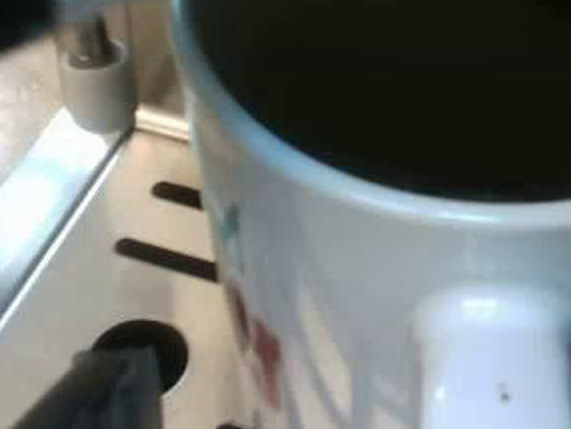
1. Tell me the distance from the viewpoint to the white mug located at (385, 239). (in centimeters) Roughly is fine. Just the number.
14
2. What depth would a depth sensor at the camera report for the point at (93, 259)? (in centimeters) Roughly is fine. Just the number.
25
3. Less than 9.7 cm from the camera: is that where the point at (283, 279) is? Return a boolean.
false
